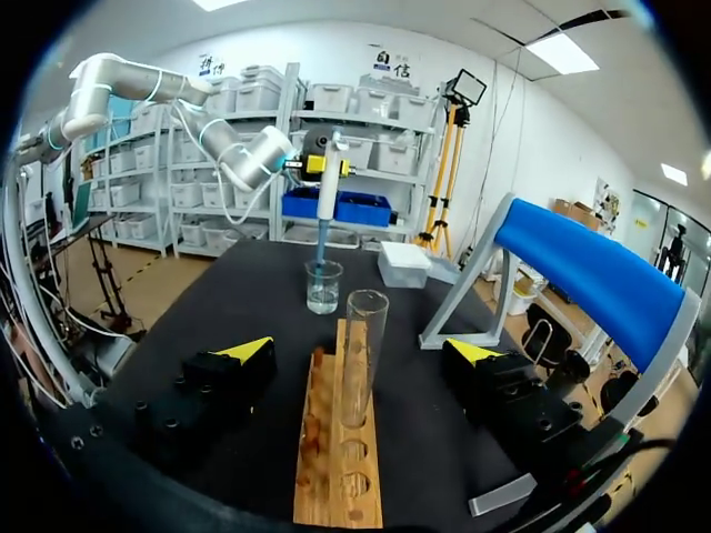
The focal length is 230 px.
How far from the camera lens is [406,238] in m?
2.31

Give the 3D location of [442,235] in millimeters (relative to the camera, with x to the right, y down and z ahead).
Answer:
(896, -256, 2435)

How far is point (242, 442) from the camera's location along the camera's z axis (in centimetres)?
17.5

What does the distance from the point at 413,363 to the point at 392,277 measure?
9.19 inches

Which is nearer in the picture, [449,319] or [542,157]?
[449,319]

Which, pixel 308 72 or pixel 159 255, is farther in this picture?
pixel 159 255

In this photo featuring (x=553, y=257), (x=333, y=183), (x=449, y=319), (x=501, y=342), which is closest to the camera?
(x=553, y=257)

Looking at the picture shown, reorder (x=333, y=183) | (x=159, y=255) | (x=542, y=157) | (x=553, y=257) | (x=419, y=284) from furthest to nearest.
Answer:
(x=542, y=157)
(x=159, y=255)
(x=419, y=284)
(x=333, y=183)
(x=553, y=257)

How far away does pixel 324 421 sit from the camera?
211mm

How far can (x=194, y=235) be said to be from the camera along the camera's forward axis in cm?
188.1

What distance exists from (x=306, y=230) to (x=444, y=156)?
1382 millimetres

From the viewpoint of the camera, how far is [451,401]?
265mm

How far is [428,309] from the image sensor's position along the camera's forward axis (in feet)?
1.55

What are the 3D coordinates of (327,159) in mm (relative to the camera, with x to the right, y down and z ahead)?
(-49, -147, 321)

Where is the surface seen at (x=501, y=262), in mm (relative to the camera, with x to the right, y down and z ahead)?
(1750, 39, 2531)

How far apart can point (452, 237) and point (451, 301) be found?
235.0 cm

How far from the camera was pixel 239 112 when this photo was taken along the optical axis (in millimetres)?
1421

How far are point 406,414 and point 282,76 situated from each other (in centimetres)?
232.3

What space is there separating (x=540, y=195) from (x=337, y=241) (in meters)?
2.64

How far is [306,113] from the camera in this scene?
4.788ft

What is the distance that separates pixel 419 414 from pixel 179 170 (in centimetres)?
285.9

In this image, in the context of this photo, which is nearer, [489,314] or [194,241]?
[489,314]

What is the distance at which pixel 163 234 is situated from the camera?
72.44 inches
